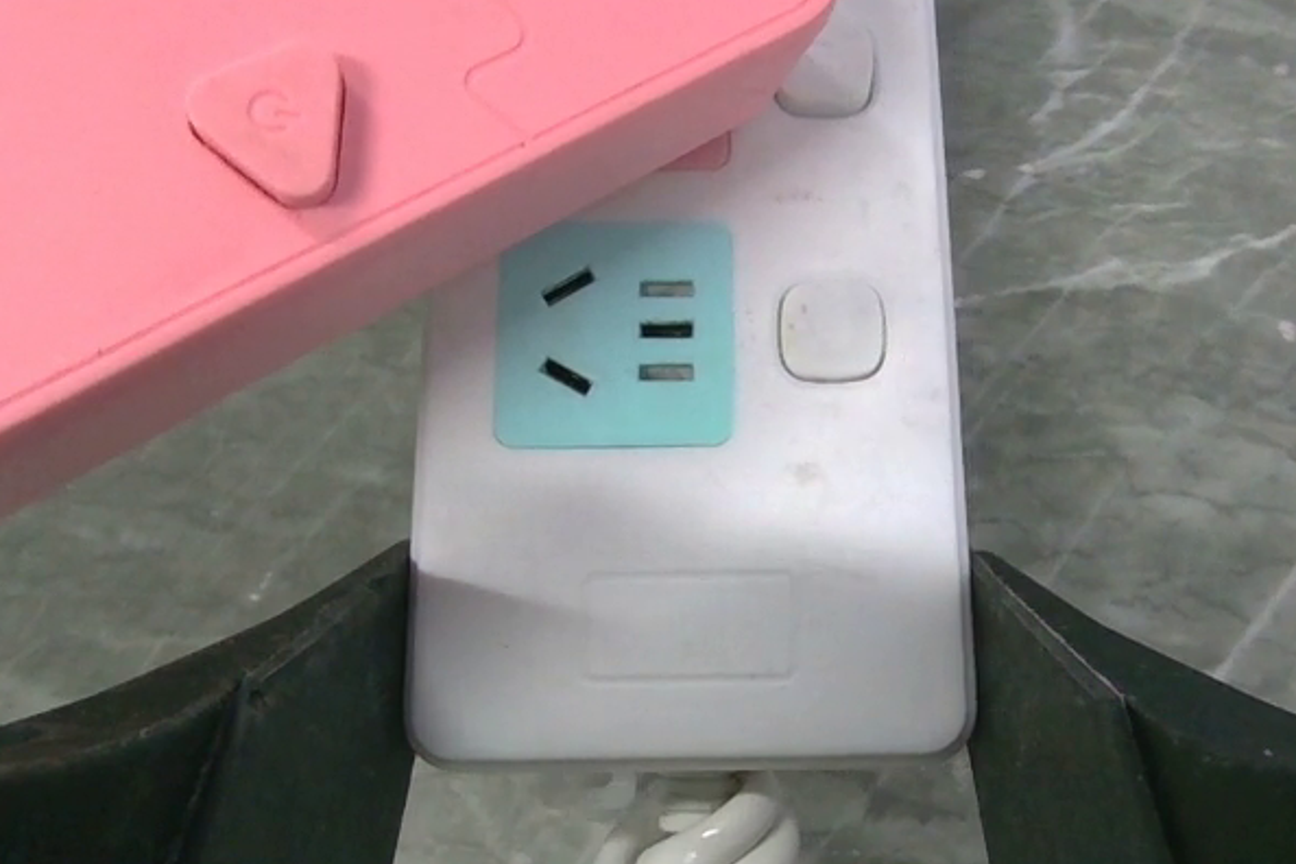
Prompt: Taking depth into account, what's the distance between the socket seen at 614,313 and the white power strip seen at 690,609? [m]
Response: 0.04 m

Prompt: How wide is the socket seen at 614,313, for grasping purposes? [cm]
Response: 3 cm

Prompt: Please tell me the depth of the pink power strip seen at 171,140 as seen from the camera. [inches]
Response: 4 in

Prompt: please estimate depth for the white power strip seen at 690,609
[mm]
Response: 126 mm

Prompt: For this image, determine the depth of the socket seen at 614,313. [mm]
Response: 132 mm

